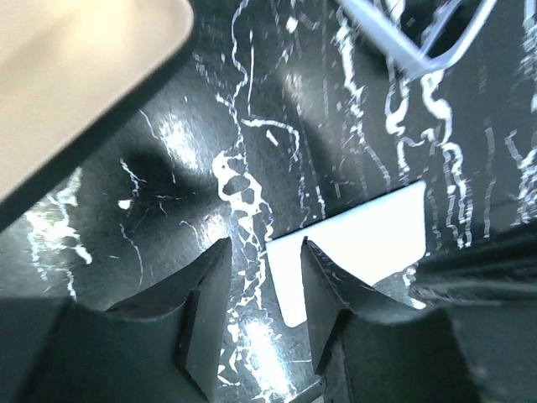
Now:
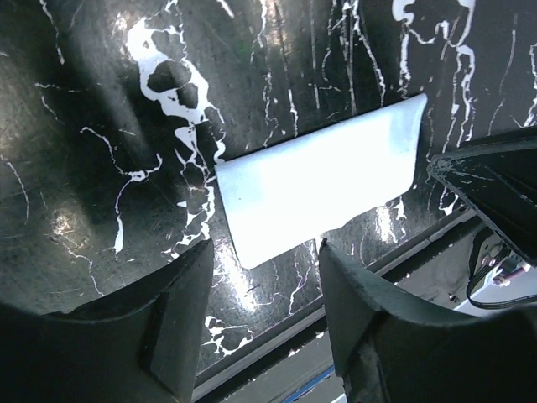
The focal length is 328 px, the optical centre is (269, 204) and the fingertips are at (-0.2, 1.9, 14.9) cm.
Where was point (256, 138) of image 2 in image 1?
[294, 221]
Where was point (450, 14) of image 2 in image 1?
[432, 124]
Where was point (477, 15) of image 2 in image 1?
[455, 121]
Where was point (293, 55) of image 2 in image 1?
[318, 164]
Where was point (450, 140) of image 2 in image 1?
[454, 214]
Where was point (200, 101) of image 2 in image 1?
[256, 199]
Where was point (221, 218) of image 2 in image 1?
[269, 283]
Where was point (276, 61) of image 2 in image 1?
[306, 169]
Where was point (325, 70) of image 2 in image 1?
[342, 171]
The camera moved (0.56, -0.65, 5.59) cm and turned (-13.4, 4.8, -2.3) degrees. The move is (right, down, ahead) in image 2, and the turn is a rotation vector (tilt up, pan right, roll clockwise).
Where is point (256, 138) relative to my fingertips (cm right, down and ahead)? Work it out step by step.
Same point in image 1: (294, 221)
Lens distortion: small, but the shift is too small to rely on once the turn is undone
Depth ≈ 16.1 cm
Right of the camera = (x - centre x) · depth / focal length = (256 - 269) · 16.1 / 328 = -0.6 cm
Down from the camera = (y - centre y) · depth / focal length = (138 - 204) · 16.1 / 328 = -3.2 cm
From the fingertips = (right, down, depth) - fingertips = (-0.6, -3.2, 16.1) - (-0.2, 1.9, 14.9) = (-0.4, -5.1, 1.2) cm
If I closed now, would that point be between the fingertips? no
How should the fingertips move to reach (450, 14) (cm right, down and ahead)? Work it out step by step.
Same point in image 1: (432, 124)
Lens distortion: small
Without the rotation = (432, 124) rotated by (13.4, -4.8, 2.3) degrees = (416, 48)
Shift in x = 416 - 450 = -34 px
Pixels from centre = 416 - 269 = 147 px
Depth = (focal length · move right - pixels from centre · move ahead) / shift = (328 · 0.56 - 147 · 5.59) / (-34) = (183.68 - 821.73) / (-34) = -638.05 / (-34) = 18.8 cm
Right of the camera ≈ 10.5 cm
Down from the camera ≈ -11.0 cm
From the fingertips = (right, down, depth) - fingertips = (10.5, -11.0, 18.8) - (-0.2, 1.9, 14.9) = (10.7, -12.9, 3.9) cm
If I closed now, would that point be between the fingertips? no
